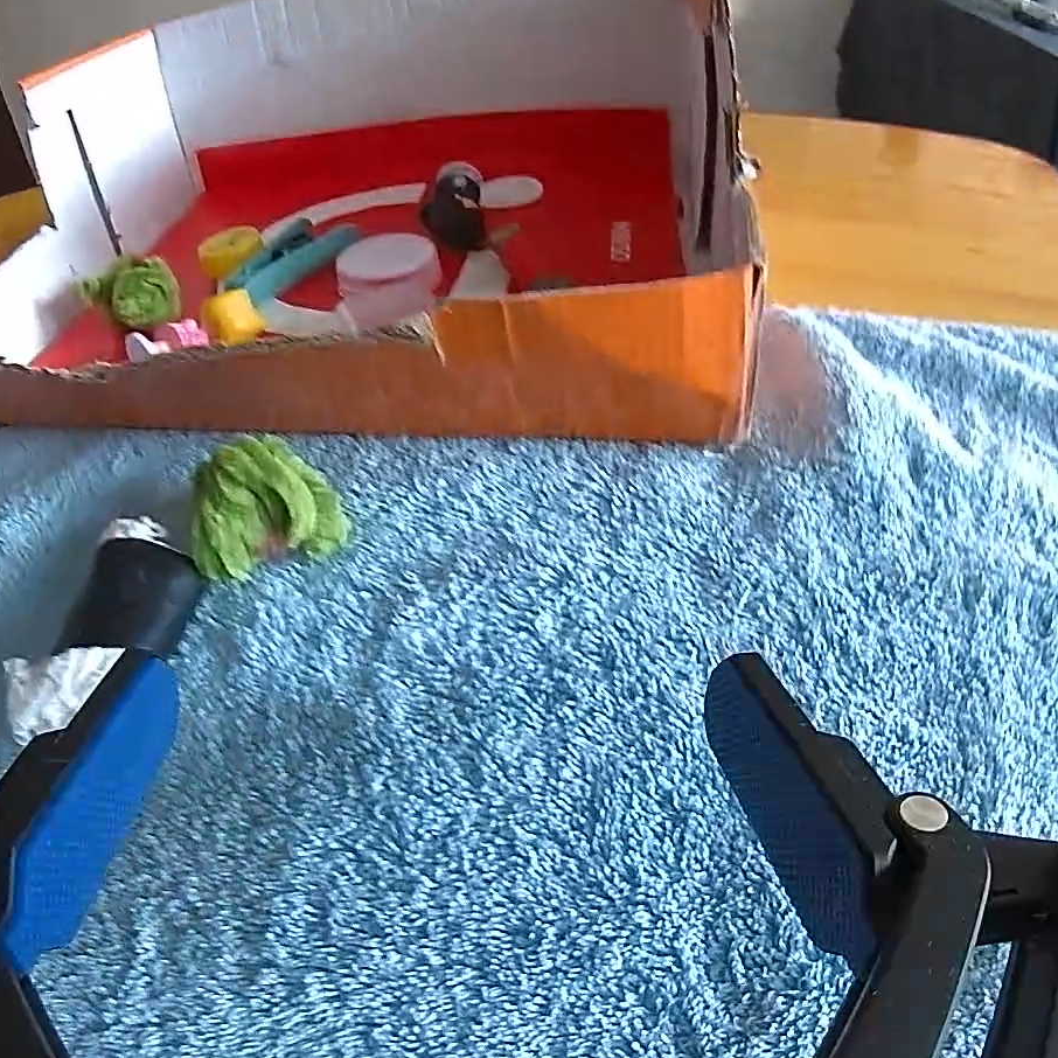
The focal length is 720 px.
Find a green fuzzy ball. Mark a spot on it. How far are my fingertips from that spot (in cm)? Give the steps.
Where the fingertips would meet: at (443, 662), depth ≈ 12.9 cm
Green fuzzy ball: at (264, 500), depth ≈ 16.8 cm
Forward = object depth - fingertip depth = 16.8 - 12.9 = 3.9 cm
Right of the fingertips ≈ -4.2 cm
Down from the fingertips ≈ -2.8 cm
Distance = √(forward² + right² + down²) = √(3.9² + (-4.2)² + (-2.8)²) = 6.4 cm
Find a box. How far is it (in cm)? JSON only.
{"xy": [530, 41], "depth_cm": 29.2}
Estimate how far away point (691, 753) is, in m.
0.125
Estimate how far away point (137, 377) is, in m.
0.189
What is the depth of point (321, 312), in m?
0.258
